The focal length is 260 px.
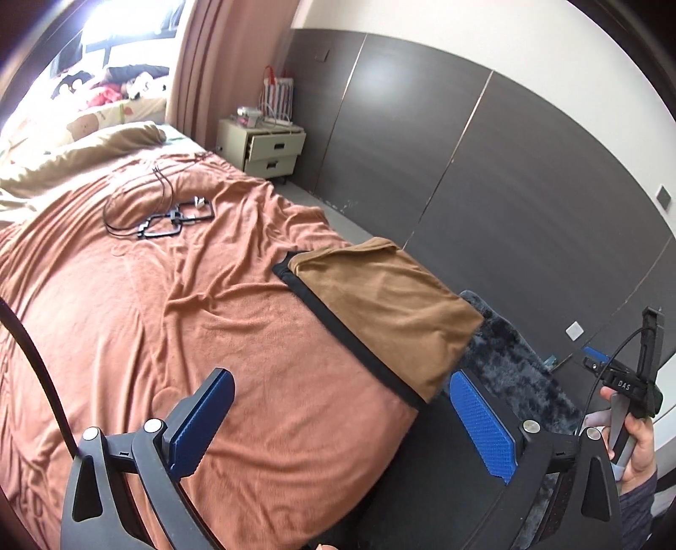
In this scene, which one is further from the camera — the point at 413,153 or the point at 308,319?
the point at 413,153

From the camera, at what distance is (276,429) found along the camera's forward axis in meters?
0.297

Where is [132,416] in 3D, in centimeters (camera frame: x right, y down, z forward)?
(-28.3, 16.7, 24.3)

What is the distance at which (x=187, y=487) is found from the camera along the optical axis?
203 millimetres

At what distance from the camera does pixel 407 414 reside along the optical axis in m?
0.372

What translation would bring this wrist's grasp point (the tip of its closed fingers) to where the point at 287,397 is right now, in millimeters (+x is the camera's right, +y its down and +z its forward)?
(-71, 108, 203)

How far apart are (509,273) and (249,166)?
4.939 ft

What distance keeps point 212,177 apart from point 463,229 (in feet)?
3.644

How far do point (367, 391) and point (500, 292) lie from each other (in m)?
1.118

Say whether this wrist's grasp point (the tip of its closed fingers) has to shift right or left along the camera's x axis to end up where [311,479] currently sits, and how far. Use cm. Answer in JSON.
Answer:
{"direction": "left", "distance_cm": 3.5}

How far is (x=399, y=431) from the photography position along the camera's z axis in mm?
357

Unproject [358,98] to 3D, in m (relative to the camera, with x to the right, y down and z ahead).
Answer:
(0.107, -1.068, 1.127)

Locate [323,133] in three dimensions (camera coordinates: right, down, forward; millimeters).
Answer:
(-101, -982, 1376)

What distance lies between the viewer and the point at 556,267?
2.945ft

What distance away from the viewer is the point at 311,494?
0.817 ft

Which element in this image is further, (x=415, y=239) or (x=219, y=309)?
(x=415, y=239)

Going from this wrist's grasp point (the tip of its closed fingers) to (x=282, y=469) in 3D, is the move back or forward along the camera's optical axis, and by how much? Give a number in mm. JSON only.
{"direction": "forward", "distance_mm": 130}

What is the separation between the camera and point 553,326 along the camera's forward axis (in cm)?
100.3

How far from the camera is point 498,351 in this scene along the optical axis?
1.111 metres

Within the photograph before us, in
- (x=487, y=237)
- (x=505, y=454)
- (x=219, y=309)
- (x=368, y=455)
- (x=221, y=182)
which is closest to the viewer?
(x=505, y=454)

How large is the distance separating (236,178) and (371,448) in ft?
2.516

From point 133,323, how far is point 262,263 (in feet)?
0.904

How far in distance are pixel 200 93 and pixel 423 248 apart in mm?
1588

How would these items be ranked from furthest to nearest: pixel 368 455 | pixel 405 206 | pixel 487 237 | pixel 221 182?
1. pixel 405 206
2. pixel 487 237
3. pixel 221 182
4. pixel 368 455

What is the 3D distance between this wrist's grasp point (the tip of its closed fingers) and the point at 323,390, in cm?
25.1

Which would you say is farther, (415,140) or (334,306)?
(415,140)

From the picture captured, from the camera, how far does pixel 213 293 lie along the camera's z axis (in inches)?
16.28
